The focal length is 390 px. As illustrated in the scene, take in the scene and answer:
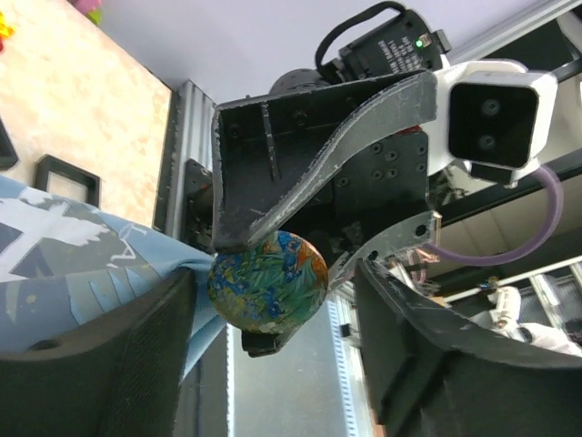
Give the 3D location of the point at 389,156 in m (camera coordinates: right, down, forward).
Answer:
(0.050, -0.032, 0.203)

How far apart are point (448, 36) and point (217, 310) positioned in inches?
32.92

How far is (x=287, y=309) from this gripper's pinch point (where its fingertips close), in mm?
16

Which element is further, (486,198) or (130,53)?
(486,198)

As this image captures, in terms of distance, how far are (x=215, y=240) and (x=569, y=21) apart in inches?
225.00

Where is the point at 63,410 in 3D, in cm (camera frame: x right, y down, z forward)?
(-3.3, 2.8, 5.6)

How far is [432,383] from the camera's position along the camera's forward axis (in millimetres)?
77

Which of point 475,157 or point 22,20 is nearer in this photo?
point 475,157

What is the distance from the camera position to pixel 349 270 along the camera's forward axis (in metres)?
0.193

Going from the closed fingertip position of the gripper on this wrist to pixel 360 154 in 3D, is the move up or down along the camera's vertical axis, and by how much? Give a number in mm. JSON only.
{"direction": "up", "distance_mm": 52}

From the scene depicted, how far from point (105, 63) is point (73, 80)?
0.288ft

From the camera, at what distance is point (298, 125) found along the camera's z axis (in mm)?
179

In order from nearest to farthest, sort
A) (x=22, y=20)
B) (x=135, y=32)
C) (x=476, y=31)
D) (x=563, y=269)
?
(x=22, y=20), (x=135, y=32), (x=476, y=31), (x=563, y=269)

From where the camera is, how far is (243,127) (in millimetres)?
178

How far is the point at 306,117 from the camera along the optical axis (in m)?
0.178

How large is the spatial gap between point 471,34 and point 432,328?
876 mm

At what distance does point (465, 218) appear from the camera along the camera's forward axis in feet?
14.753

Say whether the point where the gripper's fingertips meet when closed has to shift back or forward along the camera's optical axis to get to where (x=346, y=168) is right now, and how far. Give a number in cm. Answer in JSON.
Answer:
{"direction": "forward", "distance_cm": 5.4}

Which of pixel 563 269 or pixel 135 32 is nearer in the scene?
pixel 135 32

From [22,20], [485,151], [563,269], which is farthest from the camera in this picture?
[563,269]

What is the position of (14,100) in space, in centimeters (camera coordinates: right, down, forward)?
(-32.6, -13.9, 44.8)

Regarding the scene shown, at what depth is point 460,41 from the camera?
80.4cm

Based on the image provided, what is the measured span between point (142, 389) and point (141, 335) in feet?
0.040

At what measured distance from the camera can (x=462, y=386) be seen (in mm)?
65

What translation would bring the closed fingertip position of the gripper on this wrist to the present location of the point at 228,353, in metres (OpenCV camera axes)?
(-0.088, 0.181, 0.429)

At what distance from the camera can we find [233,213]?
0.445ft

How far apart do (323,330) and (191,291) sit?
77.1 centimetres
